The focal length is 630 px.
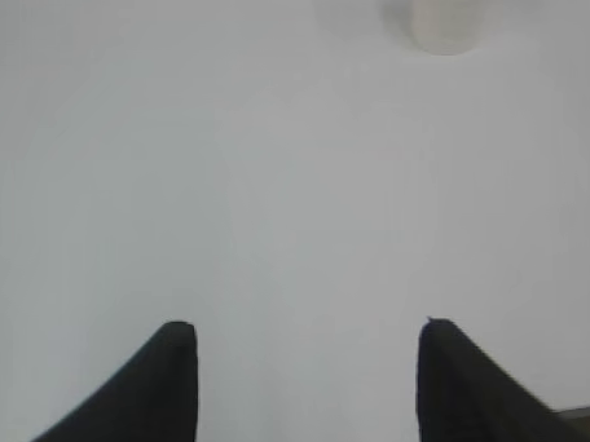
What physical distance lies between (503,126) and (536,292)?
5.20 inches

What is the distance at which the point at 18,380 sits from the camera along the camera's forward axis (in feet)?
1.185

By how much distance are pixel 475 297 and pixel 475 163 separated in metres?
0.102

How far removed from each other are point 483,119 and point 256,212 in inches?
6.90

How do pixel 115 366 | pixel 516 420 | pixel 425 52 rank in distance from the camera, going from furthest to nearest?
pixel 425 52 → pixel 115 366 → pixel 516 420

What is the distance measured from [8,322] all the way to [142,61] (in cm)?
23.3

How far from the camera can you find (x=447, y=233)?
0.397 m

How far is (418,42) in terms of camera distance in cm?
50.1

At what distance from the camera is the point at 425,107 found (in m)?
0.461

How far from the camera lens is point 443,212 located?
407mm

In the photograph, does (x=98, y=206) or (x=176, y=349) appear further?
(x=98, y=206)

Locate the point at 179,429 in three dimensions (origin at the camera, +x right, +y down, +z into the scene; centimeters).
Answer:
(-1.8, 3.3, 10.1)

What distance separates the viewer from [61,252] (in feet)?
1.339

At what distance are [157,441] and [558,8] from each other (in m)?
0.524

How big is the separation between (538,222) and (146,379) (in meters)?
0.352

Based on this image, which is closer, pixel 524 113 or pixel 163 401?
pixel 163 401

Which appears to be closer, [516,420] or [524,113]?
[516,420]

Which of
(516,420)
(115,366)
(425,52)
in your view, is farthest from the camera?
(425,52)

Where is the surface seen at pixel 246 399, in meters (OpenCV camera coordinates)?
(-0.026, 0.096, 0.345)

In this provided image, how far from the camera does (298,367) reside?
35.4 cm

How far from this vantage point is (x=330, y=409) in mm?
339

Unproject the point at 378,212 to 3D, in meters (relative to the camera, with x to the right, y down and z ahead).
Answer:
(0.054, -0.005, 0.410)

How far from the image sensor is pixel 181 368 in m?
0.102
